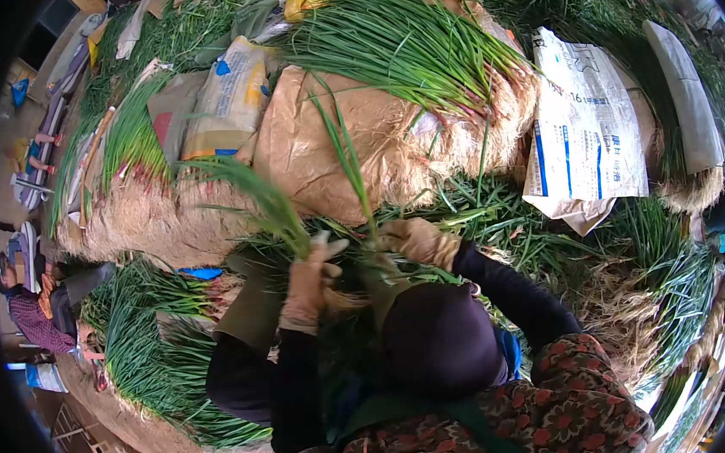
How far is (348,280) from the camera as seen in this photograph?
2.103 ft

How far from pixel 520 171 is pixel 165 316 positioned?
1354mm

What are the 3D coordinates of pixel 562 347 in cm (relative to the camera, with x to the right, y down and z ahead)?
(23.1, 14.6, 21.6)

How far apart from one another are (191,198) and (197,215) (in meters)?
0.045

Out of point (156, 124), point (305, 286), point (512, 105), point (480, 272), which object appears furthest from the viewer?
point (156, 124)

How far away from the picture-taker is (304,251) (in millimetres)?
460

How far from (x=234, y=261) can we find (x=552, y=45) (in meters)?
1.210

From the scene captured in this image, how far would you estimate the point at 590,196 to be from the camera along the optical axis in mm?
524

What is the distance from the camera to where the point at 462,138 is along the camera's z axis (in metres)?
0.522

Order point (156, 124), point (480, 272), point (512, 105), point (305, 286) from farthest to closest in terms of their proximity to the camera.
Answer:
1. point (156, 124)
2. point (512, 105)
3. point (305, 286)
4. point (480, 272)

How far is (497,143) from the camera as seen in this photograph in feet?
1.676

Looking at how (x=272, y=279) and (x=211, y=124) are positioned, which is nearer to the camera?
(x=211, y=124)

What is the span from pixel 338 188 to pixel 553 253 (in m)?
0.610

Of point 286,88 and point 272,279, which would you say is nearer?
point 286,88

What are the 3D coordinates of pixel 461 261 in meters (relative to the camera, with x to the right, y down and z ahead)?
(0.142, 0.052, 0.358)

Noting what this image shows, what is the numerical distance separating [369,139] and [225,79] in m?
0.454

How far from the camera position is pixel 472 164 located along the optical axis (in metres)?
0.563

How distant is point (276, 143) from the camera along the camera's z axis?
1.852ft

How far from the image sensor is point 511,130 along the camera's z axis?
47.3 centimetres

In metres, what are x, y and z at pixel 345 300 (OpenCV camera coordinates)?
(-0.030, 0.127, 0.441)

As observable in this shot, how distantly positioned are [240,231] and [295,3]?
0.945 m

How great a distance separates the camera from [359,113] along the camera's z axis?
0.554 m
